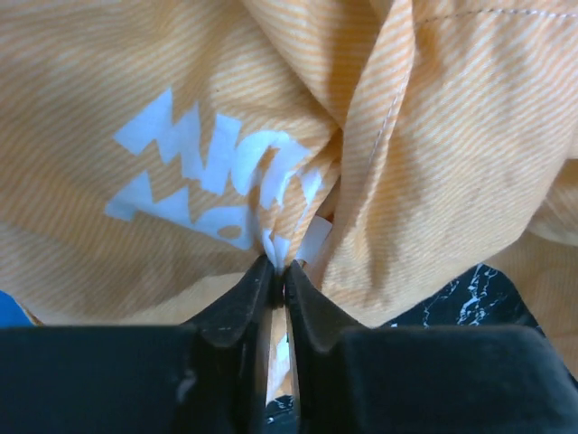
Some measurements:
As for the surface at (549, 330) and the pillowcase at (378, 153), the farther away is the surface at (549, 330).
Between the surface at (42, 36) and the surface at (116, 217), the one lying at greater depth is the surface at (116, 217).
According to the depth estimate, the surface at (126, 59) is 9.8 cm from the camera.
